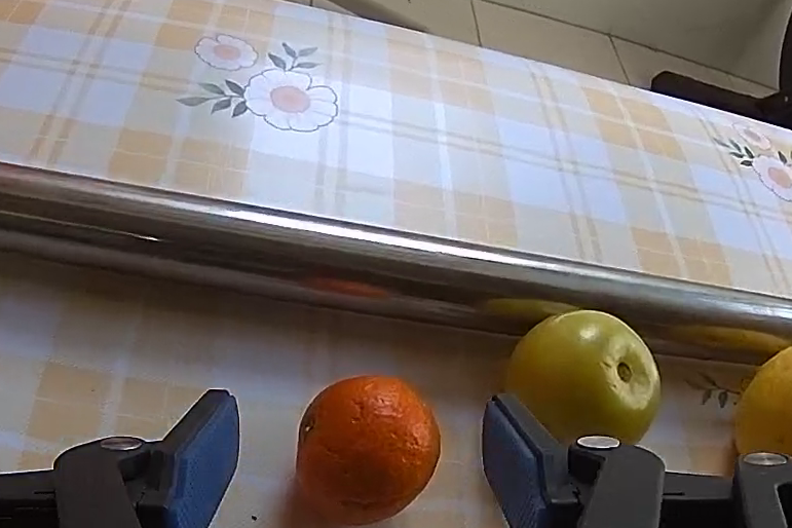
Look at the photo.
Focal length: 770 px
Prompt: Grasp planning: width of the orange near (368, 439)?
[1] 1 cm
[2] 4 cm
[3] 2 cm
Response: 2

